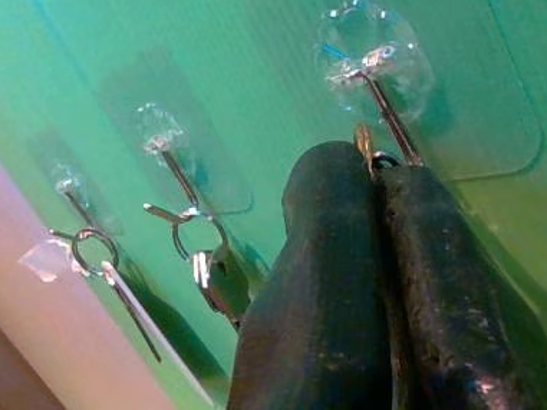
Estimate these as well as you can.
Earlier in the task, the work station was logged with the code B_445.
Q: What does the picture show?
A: Two dark gripper fingers reach toward a row of clear-backed metal hooks on a green surface, with small items hanging from rings.
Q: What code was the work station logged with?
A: B_445
Q: What depth would a depth sensor at the camera report for the hook seen at <368, 72>? [m] Tell me briefly.
A: I'd estimate 0.109 m.
Q: Estimate the true distance between the spot at <106, 46> and the hook seen at <368, 72>. [m] Tell me briefly.
A: approx 0.091 m
Q: the depth at the spot at <152, 257>? [m] Tell me briefly.
A: Close to 0.250 m.
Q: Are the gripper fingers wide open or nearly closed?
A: Nearly closed
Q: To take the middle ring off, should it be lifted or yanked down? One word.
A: Lifted
